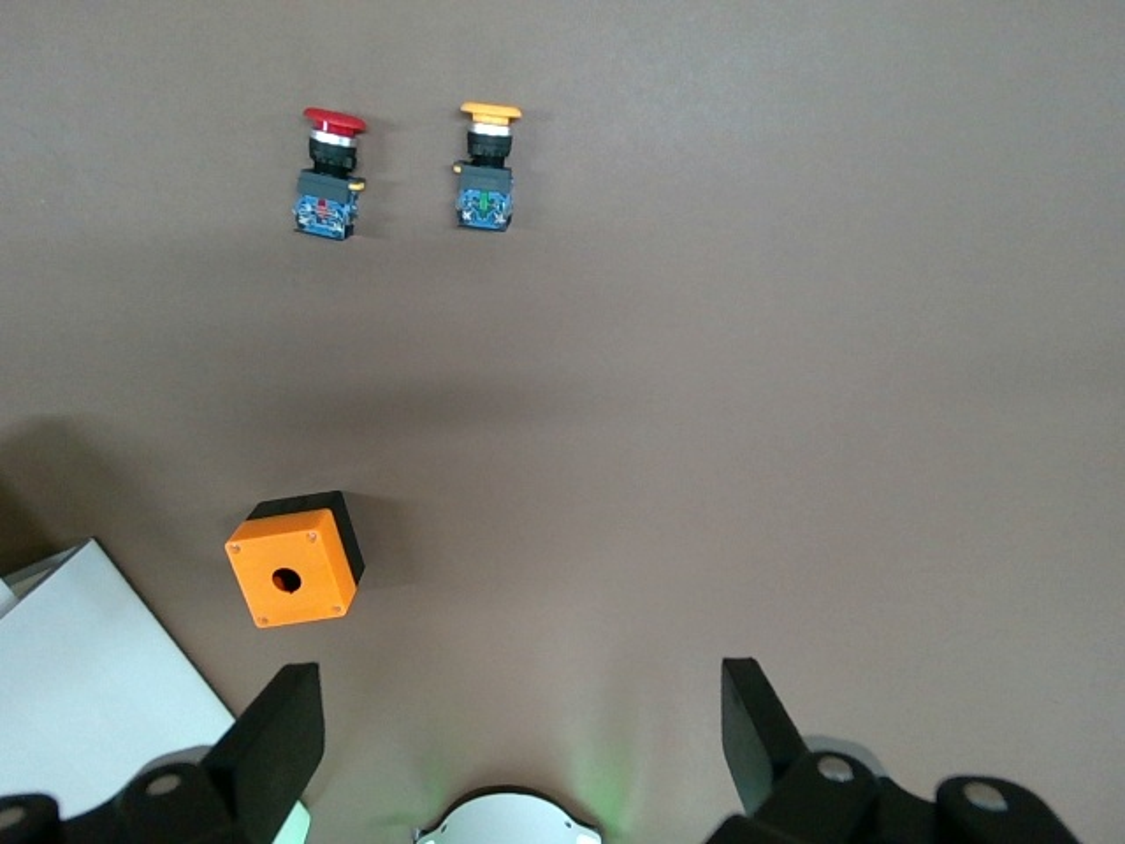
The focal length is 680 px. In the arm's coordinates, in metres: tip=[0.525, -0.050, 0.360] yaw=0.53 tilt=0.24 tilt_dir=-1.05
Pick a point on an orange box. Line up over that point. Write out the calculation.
Orange box: pixel (294, 558)
Going straight down, the gripper lands at: (546, 332)
Offset right in the image ~ -0.188 m
Offset up in the image ~ -0.152 m
Image right, in the arm's axes = (cos(yaw), sin(yaw)) = (cos(0.53), sin(0.53)) = (0.863, 0.506)
Image up, in the arm's axes = (-sin(yaw), cos(yaw)) = (-0.506, 0.863)
Move = offset right * image right + offset up * image up = -0.188 * (0.863, 0.506) + (-0.152) * (-0.506, 0.863) = (-0.085, -0.226) m
Target = tip + move = (0.525, -0.050) + (-0.085, -0.226) = (0.440, -0.276) m
Distance to move = sqrt((-0.085)**2 + (-0.226)**2) = 0.241 m
Lined up before moving (within 0.02 m)? 0.241 >= 0.02, so no
